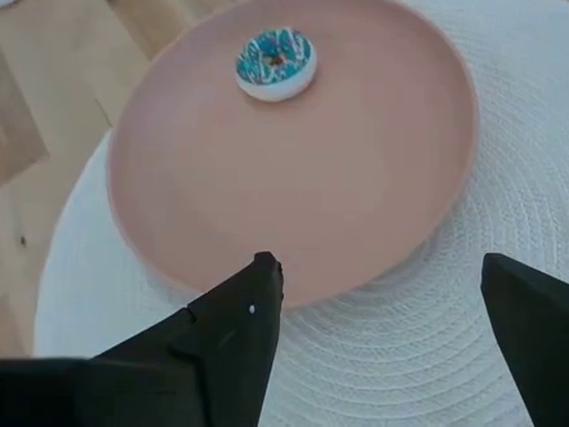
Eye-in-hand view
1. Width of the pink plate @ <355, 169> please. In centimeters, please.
About 18.7 centimeters, judging by the image.
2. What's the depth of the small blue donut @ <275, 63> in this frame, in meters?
It's 0.240 meters away.
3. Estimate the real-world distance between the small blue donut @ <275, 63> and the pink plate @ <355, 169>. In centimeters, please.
I get 7.9 centimeters.
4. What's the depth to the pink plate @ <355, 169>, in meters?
Estimated at 0.222 meters.
